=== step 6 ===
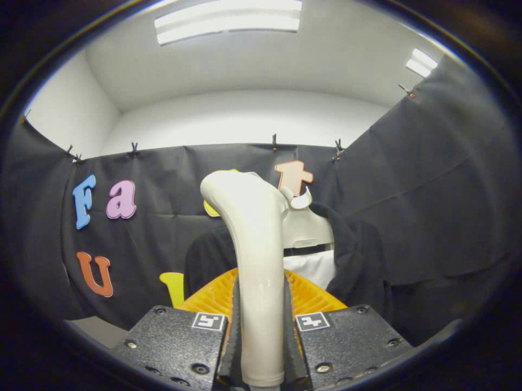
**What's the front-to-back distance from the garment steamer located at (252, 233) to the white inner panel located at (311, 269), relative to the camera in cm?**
16.3 centimetres.

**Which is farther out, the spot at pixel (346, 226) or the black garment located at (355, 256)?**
The spot at pixel (346, 226).

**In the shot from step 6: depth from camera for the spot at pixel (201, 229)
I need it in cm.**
73.7 centimetres.

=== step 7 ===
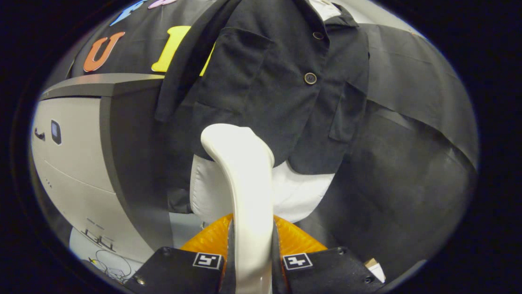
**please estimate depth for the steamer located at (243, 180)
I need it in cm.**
12.2 centimetres.

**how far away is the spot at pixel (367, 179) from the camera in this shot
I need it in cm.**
50.1 centimetres.

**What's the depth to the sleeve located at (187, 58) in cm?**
19.6 centimetres.

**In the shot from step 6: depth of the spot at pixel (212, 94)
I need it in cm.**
182.5 centimetres.

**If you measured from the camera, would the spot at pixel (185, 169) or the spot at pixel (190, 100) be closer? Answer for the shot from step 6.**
The spot at pixel (185, 169).

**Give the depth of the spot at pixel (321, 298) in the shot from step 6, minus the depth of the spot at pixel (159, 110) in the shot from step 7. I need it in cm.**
-14.8 centimetres.

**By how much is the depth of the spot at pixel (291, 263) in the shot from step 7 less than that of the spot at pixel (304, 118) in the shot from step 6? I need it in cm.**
176.8 centimetres.

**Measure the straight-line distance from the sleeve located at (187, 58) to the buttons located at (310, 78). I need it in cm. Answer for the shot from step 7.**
21.6 centimetres.

